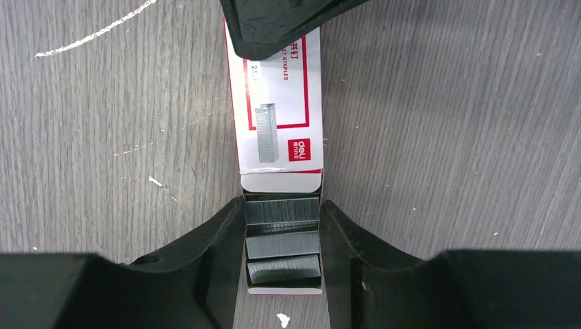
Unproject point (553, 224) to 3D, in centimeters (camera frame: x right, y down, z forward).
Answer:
(15.4, 3.2, 16.9)

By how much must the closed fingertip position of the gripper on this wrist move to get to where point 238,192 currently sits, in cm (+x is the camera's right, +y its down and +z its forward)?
(-2.1, -0.6, 0.1)

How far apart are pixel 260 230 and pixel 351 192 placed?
5.1cm

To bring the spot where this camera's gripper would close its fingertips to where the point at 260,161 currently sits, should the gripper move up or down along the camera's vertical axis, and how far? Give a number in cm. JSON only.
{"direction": "up", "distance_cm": 2.1}

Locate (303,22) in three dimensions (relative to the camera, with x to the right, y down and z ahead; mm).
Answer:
(5, -48, 98)

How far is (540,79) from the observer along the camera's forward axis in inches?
5.80

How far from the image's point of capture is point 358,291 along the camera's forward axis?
6.1cm

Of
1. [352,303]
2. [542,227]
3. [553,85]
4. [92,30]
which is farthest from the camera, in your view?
[542,227]

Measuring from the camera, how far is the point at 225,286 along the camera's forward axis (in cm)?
9.2

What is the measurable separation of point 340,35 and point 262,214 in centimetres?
9.1

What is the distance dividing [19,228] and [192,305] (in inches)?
5.61

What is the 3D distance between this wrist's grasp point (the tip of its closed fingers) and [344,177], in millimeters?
35

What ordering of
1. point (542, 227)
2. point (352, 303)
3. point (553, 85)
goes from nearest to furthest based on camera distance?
point (352, 303) → point (553, 85) → point (542, 227)

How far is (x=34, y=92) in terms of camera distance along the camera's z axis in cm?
13.1

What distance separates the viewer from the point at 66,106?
134 mm

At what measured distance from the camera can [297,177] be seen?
137 mm

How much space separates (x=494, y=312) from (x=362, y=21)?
0.13m

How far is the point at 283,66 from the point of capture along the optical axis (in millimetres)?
125

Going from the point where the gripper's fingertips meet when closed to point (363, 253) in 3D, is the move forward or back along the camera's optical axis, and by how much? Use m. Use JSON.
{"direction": "back", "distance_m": 0.071}

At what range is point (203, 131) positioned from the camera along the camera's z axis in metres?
0.14

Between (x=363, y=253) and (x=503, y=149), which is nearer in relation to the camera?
(x=363, y=253)

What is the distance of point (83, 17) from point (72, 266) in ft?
0.44

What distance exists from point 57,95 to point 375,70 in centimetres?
14.7

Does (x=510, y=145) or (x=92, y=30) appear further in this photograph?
(x=510, y=145)

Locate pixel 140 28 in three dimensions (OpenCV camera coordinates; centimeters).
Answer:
(-6.4, -6.1, 12.8)

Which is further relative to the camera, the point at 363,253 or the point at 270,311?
the point at 270,311

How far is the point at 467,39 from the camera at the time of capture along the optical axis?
140 millimetres
